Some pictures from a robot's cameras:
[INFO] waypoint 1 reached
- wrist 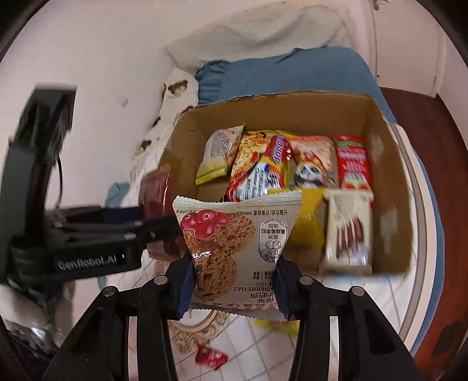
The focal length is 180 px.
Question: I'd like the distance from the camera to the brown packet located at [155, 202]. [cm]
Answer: 15.9

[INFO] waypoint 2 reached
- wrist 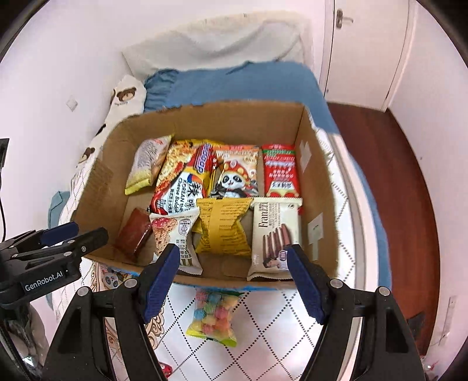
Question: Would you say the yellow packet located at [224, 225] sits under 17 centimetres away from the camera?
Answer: no

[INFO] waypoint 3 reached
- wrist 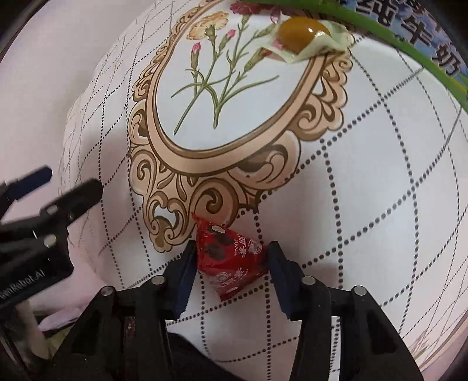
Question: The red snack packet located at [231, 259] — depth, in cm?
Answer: 9.3

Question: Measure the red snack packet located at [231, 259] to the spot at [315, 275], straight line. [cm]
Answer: 5.8

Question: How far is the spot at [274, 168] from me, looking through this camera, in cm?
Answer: 11.4

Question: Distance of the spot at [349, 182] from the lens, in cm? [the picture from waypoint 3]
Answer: 9.3

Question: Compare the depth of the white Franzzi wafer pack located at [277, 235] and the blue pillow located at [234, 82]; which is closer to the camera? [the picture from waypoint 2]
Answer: white Franzzi wafer pack

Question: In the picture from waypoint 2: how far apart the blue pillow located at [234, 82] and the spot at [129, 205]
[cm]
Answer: 110.8

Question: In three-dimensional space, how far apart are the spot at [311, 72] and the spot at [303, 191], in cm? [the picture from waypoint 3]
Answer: 9.2

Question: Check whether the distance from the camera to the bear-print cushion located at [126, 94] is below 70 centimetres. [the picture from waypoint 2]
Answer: no

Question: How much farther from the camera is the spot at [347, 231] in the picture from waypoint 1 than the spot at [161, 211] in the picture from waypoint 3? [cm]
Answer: 5.4

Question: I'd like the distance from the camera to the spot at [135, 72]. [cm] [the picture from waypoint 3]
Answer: 16.2

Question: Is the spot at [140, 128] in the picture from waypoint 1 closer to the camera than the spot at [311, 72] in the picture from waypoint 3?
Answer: no

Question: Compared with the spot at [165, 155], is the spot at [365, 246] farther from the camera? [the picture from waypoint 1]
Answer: no

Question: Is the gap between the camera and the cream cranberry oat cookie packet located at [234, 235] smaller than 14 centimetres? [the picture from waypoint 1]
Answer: yes

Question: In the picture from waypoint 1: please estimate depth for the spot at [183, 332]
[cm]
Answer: 29.5

